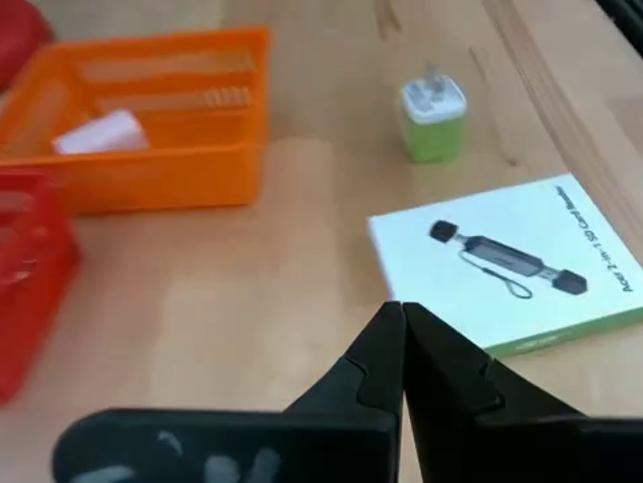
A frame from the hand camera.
### Give the 3D distance separating the small green-and-white charger seen at <432, 116> and pixel <148, 293>. Reply in plain English.
The small green-and-white charger seen at <432, 116> and pixel <148, 293> are 18.5 centimetres apart.

### Give the 3D distance separating the orange bin seen at <170, 180> and pixel <453, 244>. Reply in plain English.
The orange bin seen at <170, 180> and pixel <453, 244> are 15.4 centimetres apart.

### Give the 3D distance separating pixel <584, 50> and pixel <81, 140>. Reply in plain English.
Pixel <584, 50> and pixel <81, 140> are 35.6 centimetres apart.

### Give the 3D distance separating pixel <426, 350> and pixel <91, 448>. Reply in plain English.
Pixel <426, 350> and pixel <91, 448> are 5.5 centimetres apart.

### Figure out whether pixel <453, 244> or pixel <584, 50> is nearer the camera. Reply in plain English.
In this photo, of pixel <584, 50> and pixel <453, 244>, the one closer to the camera is pixel <453, 244>.

